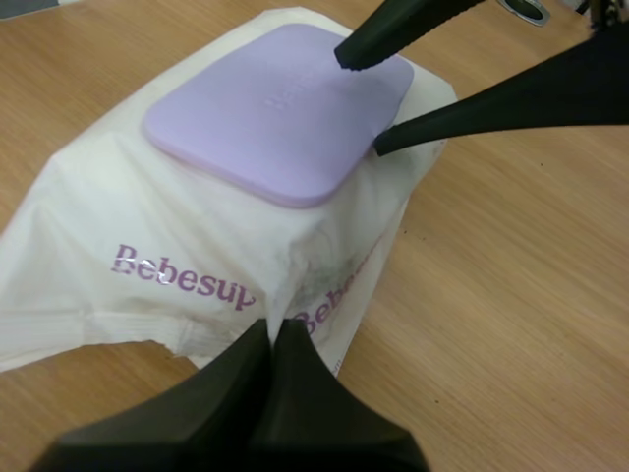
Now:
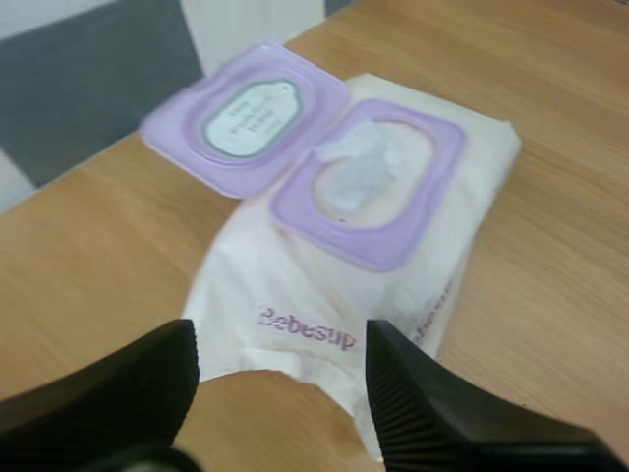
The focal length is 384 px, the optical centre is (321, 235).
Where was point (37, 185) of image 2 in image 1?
out of view
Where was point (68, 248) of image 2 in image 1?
out of view
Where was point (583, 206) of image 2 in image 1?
[494, 190]
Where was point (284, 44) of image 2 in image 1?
out of view
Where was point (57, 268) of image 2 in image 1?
out of view
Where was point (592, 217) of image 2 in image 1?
[502, 202]
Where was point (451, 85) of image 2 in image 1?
hidden
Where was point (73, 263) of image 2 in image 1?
out of view
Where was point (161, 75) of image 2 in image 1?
out of view
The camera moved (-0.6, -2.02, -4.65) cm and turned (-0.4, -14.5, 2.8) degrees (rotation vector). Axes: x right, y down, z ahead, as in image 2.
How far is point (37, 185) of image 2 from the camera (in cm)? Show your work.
Match in image 1: out of view, so can't triangulate
Depth ≈ 26.8 cm
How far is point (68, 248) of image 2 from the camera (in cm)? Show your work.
Match in image 1: out of view, so can't triangulate
Depth ≈ 24.8 cm
